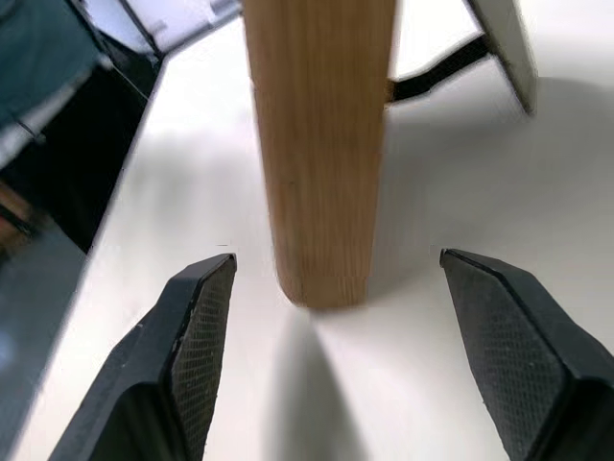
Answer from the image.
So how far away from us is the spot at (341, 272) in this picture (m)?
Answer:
0.115 metres.
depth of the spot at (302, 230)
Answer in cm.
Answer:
10.8 centimetres.
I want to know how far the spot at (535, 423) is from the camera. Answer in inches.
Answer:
2.4 inches.
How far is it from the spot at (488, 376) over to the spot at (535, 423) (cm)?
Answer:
1.6 centimetres.
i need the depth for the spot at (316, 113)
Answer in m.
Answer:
0.089 metres.
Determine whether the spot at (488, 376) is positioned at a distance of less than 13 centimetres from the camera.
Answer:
Yep.
